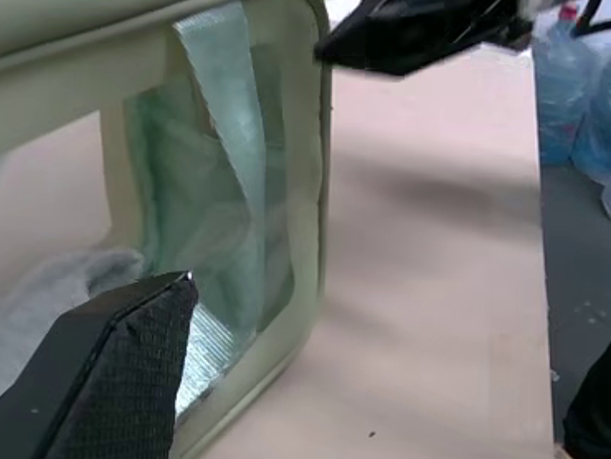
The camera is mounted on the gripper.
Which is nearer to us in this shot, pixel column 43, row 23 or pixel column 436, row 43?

pixel column 43, row 23

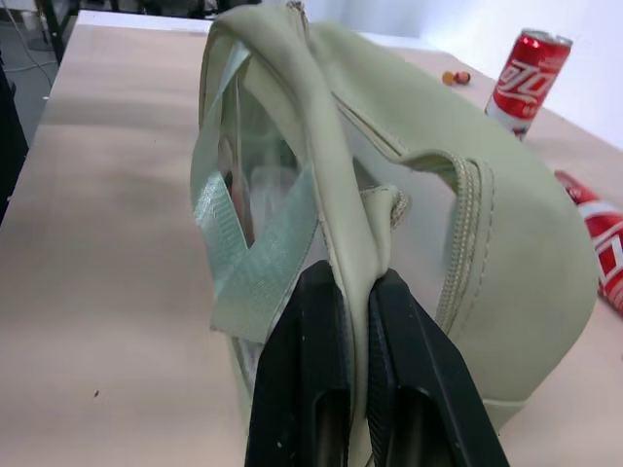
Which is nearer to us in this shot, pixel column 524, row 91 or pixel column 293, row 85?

pixel column 293, row 85

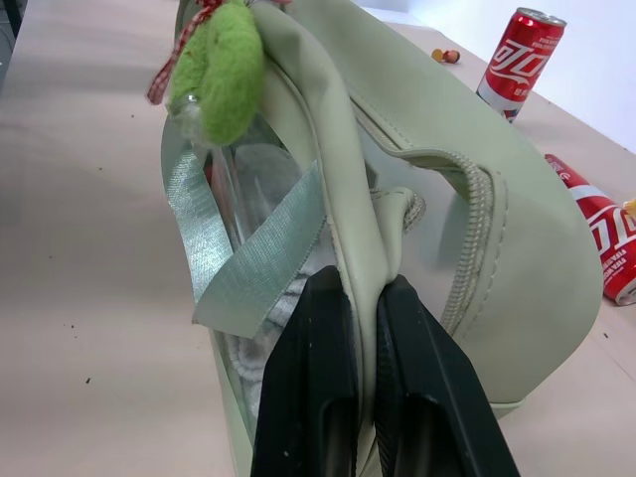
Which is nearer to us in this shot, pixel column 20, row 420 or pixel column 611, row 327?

pixel column 20, row 420

